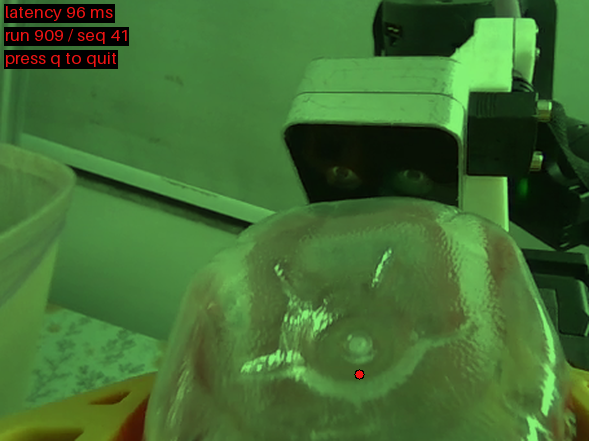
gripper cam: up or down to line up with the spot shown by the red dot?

up

